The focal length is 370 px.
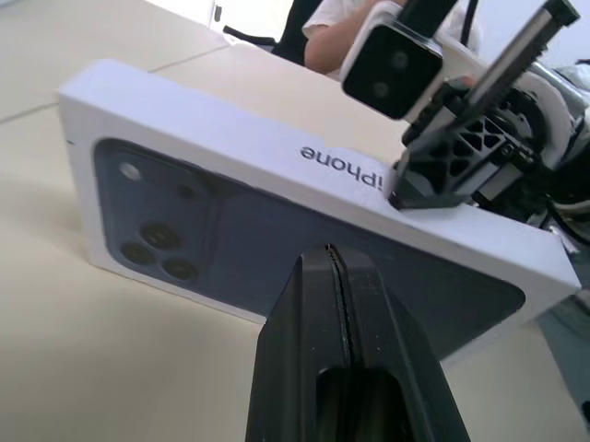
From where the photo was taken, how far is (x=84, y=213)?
5.60 inches

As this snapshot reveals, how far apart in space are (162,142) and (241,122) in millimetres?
26

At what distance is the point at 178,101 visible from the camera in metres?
0.119

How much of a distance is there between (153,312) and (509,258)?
0.146 meters

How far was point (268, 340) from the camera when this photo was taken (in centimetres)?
6.8

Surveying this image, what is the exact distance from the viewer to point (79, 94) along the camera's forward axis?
0.345 feet

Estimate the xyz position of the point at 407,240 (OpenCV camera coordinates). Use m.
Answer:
(0.037, 0.006, 0.118)

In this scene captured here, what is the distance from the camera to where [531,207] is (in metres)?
0.160

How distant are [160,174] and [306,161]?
4.9cm

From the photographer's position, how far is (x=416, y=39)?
0.547 ft

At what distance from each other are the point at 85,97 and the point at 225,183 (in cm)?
4.7

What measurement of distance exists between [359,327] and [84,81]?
0.355 feet

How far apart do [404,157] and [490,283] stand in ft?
0.178

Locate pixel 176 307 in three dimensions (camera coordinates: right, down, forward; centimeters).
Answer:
(-5.6, 4.0, 17.2)

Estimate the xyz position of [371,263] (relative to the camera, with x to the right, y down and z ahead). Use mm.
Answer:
(16, 9, 79)

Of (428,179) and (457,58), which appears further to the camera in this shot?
(457,58)

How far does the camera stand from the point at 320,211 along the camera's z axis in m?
0.119

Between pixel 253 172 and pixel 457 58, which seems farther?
pixel 457 58

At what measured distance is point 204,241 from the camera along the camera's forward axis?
0.141m

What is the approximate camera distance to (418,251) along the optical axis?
0.393ft
